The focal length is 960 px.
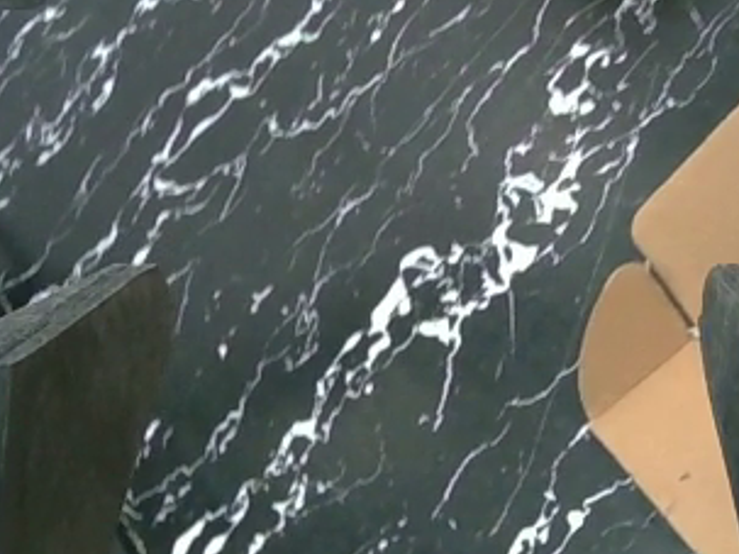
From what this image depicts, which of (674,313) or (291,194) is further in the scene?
(291,194)

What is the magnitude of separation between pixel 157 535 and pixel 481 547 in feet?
0.606

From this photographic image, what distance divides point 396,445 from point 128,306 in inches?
13.15

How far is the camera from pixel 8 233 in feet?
2.206

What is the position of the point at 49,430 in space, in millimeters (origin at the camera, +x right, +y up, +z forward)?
(-36, -17, 116)

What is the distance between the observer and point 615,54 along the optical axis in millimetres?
461

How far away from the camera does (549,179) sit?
0.460 metres

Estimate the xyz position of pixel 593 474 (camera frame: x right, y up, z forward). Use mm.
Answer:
(95, -83, 406)

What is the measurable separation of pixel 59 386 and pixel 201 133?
0.500 m

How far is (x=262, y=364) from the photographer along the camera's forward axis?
520 millimetres

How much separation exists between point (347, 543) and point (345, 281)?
129mm

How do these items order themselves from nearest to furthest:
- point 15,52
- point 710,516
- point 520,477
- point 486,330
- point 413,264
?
point 710,516 → point 520,477 → point 486,330 → point 413,264 → point 15,52

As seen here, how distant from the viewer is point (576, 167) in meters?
0.454

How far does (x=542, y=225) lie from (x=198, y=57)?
285 mm

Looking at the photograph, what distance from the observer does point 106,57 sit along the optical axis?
0.680 m

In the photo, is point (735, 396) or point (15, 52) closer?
point (735, 396)

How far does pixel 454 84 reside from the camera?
0.510 metres

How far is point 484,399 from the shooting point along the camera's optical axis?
444 mm

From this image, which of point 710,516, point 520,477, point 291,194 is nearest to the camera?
point 710,516

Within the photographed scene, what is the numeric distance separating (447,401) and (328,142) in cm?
17.2

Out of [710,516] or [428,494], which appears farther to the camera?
[428,494]

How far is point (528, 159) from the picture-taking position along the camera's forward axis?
47.1 centimetres

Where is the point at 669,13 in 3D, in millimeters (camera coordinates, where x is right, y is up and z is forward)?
(148, 130, 452)
